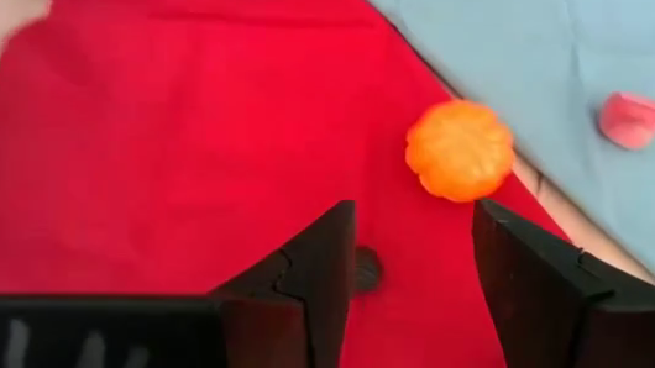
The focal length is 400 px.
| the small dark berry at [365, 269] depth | 18.1 cm |
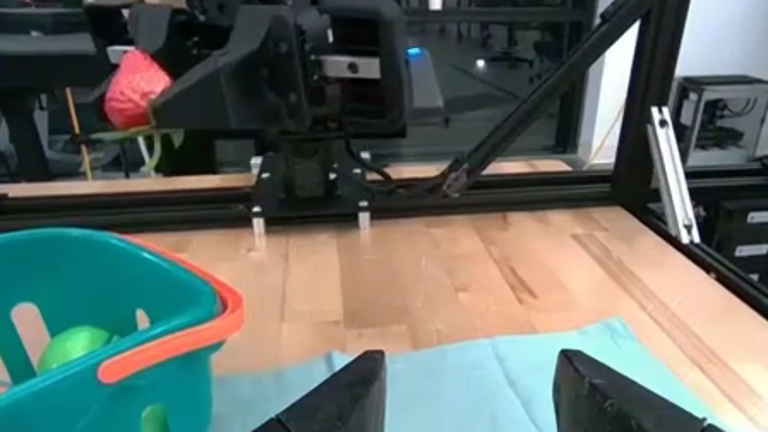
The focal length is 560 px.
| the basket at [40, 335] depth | 32.5 cm |
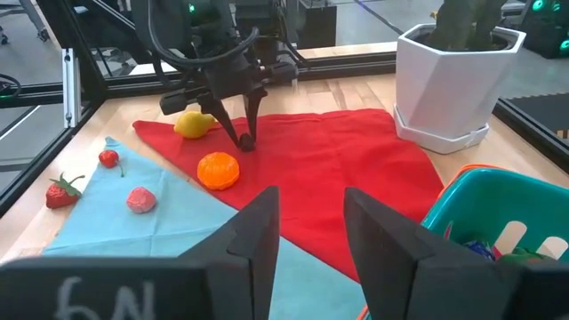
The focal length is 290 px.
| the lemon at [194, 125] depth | 44.7 cm |
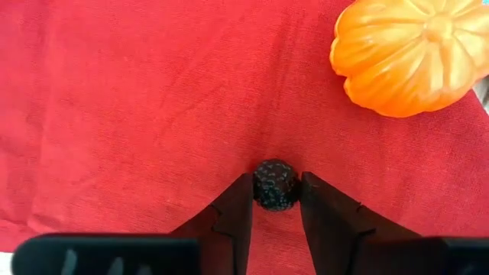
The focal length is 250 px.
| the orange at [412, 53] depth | 7.4 cm |
